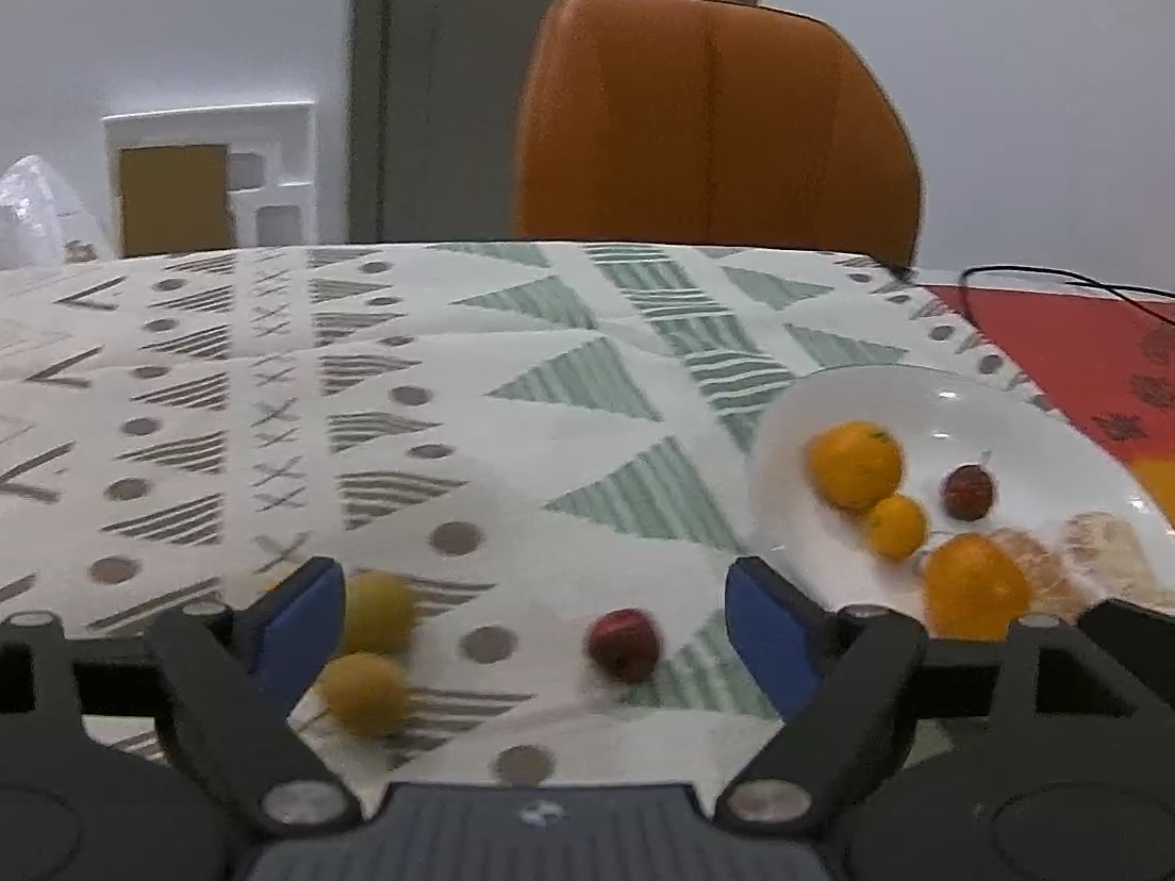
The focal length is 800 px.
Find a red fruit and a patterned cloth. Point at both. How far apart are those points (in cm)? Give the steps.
Red fruit: at (624, 644), depth ≈ 23.6 cm
Patterned cloth: at (354, 376), depth ≈ 36.9 cm
Offset across the image ≈ 14.1 cm
Depth offset = 36.9 - 23.6 = 13.3 cm
Total distance = sqrt(offset across the image^2 + depth offset^2) = sqrt(14.1^2 + 13.3^2) = 19.4 cm
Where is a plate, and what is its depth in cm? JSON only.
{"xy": [1068, 461], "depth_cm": 31.8}
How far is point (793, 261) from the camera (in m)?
0.545
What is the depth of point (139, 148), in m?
1.445
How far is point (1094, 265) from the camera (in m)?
0.850
